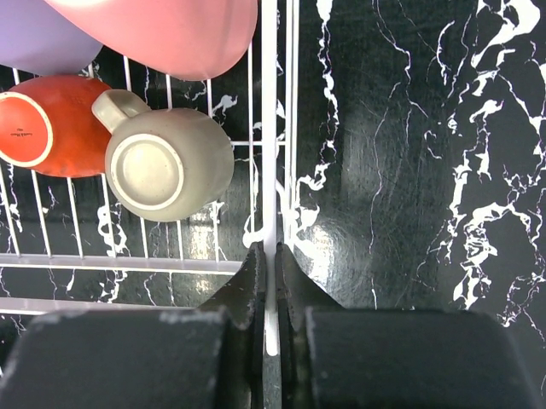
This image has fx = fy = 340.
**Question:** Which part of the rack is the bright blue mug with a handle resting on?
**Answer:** The mug with the visible handle is beige-grey, not bright blue, and it rests on the rack's white wires.

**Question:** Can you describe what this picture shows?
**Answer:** A gripper reaches over a white wire dish rack holding upturned colourful dishes, on a black surface with white marble-like veins.

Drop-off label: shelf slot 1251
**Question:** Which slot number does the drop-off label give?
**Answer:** The label gives shelf slot 1251.

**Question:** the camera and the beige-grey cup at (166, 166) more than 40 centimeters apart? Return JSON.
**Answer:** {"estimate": false}

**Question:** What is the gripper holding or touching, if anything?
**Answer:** Apparently the white rack's edge

